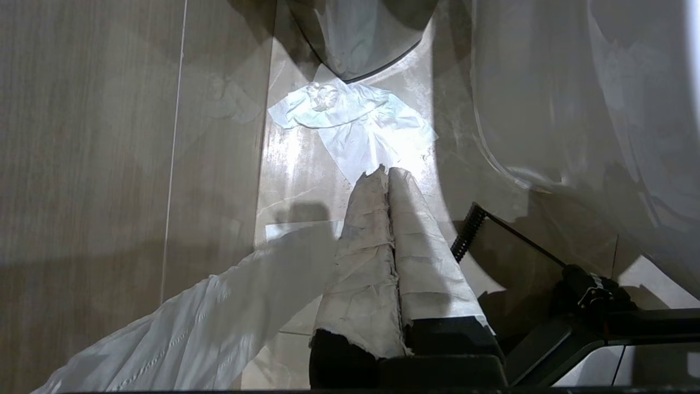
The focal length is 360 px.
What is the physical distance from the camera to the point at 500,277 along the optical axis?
60.4 cm

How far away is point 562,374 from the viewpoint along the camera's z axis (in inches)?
14.12

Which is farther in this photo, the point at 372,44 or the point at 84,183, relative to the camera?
the point at 372,44

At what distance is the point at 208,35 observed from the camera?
1.190 ft

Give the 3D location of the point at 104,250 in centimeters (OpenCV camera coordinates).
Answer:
(-17.7, 3.4, 25.2)

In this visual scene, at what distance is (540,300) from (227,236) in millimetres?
520

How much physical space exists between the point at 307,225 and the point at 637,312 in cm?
45.7

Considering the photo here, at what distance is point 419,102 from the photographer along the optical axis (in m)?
0.60

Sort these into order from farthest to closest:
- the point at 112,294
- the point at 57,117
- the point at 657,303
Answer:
the point at 657,303 > the point at 112,294 > the point at 57,117

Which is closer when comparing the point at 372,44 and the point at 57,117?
the point at 57,117

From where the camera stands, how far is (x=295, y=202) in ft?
1.96

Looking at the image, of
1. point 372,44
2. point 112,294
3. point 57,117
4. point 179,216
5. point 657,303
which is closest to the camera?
point 57,117

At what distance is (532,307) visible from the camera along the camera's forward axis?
0.60m

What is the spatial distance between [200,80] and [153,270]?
19.2cm

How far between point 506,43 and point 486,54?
0.06 metres

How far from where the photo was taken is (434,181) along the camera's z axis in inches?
23.71

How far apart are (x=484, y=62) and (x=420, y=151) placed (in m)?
0.17

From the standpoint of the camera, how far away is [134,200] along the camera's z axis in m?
0.28

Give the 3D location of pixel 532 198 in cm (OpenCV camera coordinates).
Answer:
(31.1, -0.7, 60.1)

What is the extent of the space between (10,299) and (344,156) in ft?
1.51

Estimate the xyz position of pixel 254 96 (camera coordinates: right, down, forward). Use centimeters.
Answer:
(-14.4, -16.0, 52.9)

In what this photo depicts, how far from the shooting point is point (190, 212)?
372mm

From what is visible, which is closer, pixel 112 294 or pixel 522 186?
pixel 112 294
